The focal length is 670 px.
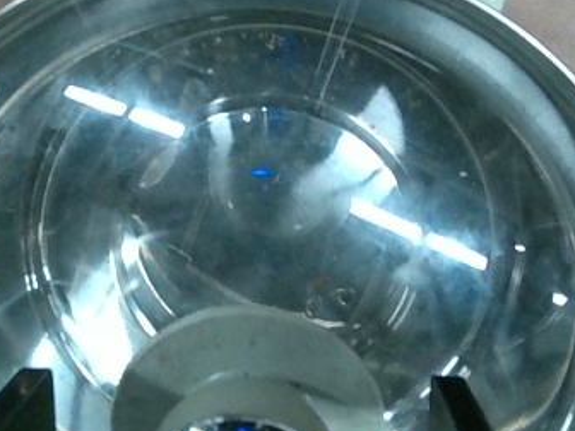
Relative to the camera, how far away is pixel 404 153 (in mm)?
206

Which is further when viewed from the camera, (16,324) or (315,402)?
(16,324)

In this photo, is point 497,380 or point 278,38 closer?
point 278,38

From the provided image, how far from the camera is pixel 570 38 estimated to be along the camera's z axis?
0.966 ft

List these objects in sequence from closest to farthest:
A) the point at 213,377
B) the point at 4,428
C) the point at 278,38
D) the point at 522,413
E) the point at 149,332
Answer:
the point at 4,428 → the point at 213,377 → the point at 278,38 → the point at 522,413 → the point at 149,332

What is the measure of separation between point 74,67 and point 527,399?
16.6 centimetres

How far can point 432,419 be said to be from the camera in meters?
0.153

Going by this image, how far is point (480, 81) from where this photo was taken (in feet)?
0.566

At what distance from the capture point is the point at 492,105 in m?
0.175

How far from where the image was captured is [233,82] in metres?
0.203

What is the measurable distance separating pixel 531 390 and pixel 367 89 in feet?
0.341

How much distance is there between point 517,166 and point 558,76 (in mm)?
32

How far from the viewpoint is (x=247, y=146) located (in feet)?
0.710

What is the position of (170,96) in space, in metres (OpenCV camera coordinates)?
(-0.036, -0.037, 0.203)

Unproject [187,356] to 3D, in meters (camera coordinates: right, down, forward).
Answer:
(-0.023, 0.032, 0.156)

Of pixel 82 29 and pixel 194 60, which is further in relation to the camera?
pixel 194 60

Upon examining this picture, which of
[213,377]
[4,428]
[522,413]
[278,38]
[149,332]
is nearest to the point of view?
[4,428]

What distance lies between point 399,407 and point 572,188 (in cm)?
9.6

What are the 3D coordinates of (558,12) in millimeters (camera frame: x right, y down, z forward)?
(122, -91, 291)

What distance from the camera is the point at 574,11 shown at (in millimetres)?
291

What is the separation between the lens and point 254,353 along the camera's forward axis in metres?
0.154

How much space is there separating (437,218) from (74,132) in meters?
0.116
